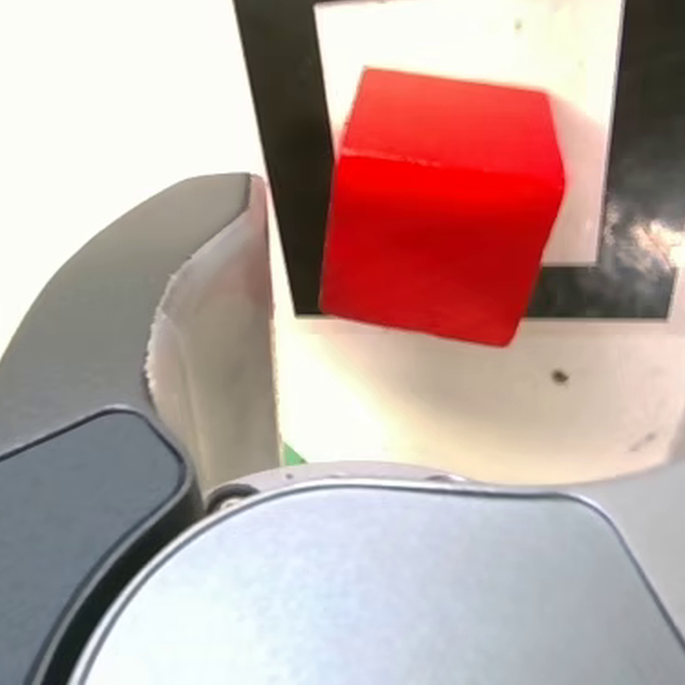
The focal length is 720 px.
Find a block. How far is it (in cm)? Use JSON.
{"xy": [450, 174], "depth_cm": 12.6}
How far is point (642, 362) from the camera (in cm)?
19.0
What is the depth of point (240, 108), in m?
0.173
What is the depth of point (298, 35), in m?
0.159
